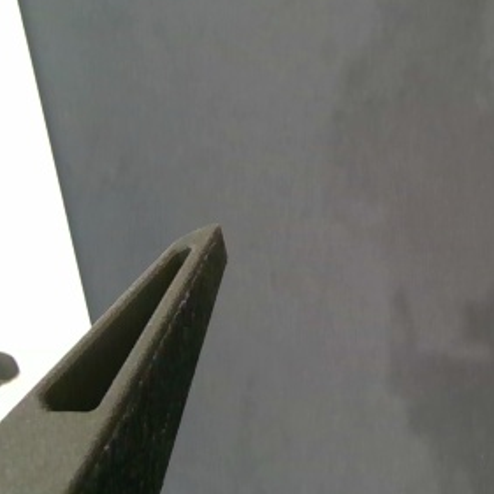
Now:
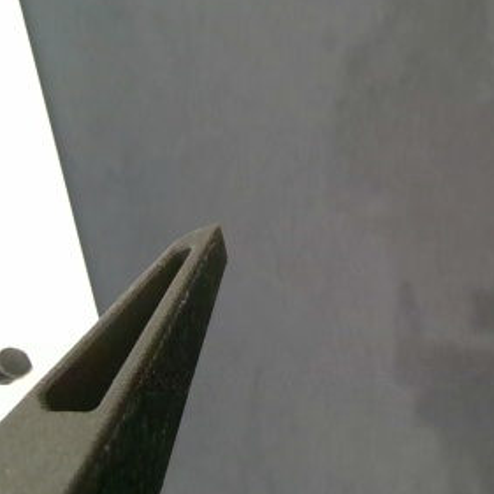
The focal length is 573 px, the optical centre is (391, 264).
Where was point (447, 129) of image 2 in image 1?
[444, 142]
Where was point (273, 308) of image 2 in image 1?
[267, 317]
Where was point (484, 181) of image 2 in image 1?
[479, 195]
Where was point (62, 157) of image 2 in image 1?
[58, 162]
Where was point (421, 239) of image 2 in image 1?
[416, 251]
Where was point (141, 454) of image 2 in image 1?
on the gripper
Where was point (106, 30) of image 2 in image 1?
[105, 37]
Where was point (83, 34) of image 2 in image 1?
[82, 40]
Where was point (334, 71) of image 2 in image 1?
[333, 82]
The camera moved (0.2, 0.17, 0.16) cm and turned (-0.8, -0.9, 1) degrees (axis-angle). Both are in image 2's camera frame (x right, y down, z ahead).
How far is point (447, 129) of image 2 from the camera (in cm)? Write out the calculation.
Match in image 1: (444, 142)
Lens distortion: small
With the camera's turn undone = (444, 142) rotated by (0.8, 0.9, -1) degrees = (451, 132)
Disparity in x = 451 − 447 = 4 px, too small to triangulate
Estimated depth ≈ 33.4 cm
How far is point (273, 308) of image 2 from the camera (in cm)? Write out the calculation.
Match in image 1: (267, 317)
Lens distortion: small
With the camera's turn undone = (267, 317) rotated by (0.8, 0.9, -1) degrees = (277, 311)
Disparity in x = 277 − 273 = 4 px, too small to triangulate
Estimated depth ≈ 36.1 cm
